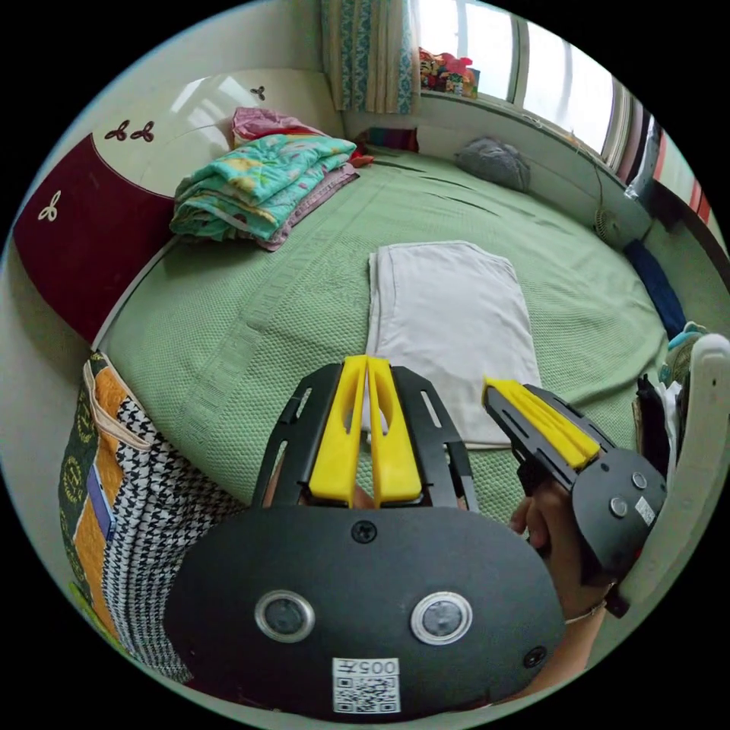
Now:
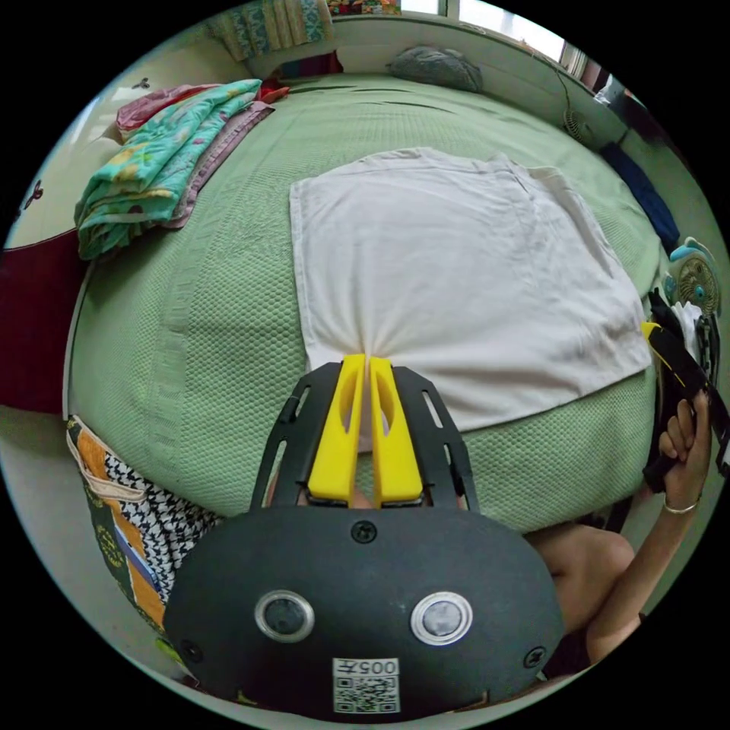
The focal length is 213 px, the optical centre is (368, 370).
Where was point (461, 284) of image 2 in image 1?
[473, 353]
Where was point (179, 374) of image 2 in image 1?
[245, 359]
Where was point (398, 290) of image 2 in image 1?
[430, 348]
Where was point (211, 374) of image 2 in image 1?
[274, 368]
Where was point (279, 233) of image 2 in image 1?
[355, 288]
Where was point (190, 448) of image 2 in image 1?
[231, 418]
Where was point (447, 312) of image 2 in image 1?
[460, 371]
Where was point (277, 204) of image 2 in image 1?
[357, 267]
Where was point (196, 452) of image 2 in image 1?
[235, 423]
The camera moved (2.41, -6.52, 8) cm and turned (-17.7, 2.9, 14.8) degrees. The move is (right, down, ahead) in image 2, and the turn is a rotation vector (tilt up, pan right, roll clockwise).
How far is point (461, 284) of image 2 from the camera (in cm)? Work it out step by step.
In image 1: (473, 353)
Lens distortion: too large to triangulate
Depth by eye ≈ 21.4 cm
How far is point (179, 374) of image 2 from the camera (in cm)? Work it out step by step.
In image 1: (245, 359)
Lens distortion: too large to triangulate
Depth by eye ≈ 22.6 cm
